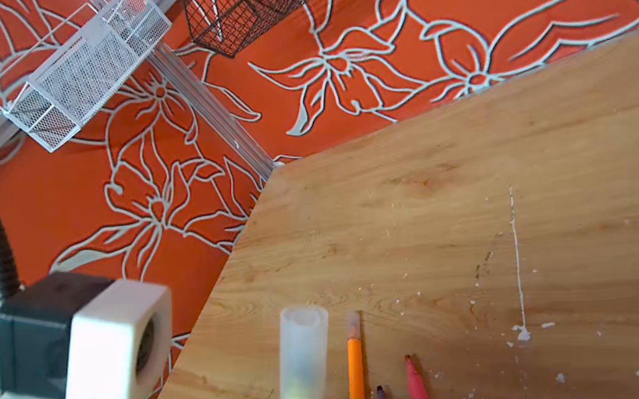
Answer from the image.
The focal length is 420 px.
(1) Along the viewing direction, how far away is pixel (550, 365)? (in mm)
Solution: Looks like 345 millimeters.
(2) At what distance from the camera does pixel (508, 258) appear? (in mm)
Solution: Approximately 429 millimeters.
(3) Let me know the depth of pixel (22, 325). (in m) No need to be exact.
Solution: 0.12 meters, roughly.
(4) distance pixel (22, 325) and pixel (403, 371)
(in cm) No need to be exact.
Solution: Straight line: 37 centimeters.
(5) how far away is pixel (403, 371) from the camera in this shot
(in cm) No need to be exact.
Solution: It's roughly 42 centimeters from the lens.
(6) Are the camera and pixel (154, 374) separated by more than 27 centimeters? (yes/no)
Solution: no
